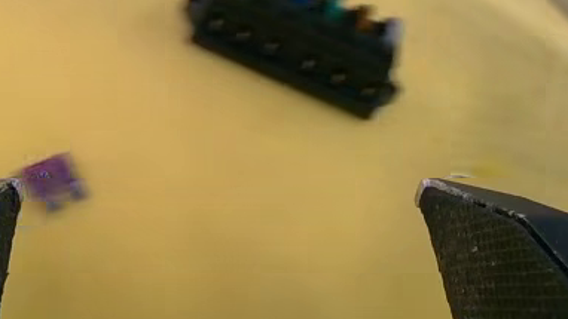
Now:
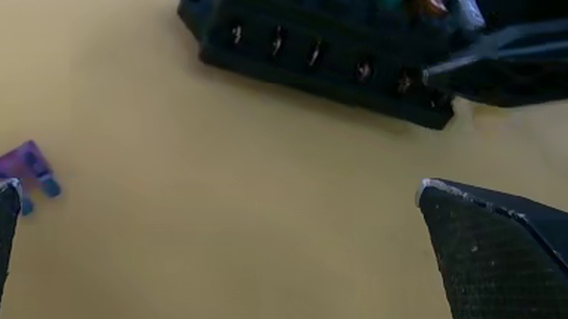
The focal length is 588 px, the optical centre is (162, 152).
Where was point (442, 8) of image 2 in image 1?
moved
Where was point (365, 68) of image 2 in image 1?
moved
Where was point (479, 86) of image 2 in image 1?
moved
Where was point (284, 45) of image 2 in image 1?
moved
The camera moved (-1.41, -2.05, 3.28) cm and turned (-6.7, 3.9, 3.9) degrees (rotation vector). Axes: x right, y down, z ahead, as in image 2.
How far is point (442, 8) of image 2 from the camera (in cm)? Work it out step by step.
In image 1: it moved, so can't triangulate
Depth by eye ≈ 21.8 cm
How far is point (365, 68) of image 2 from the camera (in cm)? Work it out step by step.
In image 1: it moved, so can't triangulate
Depth by eye ≈ 22.6 cm
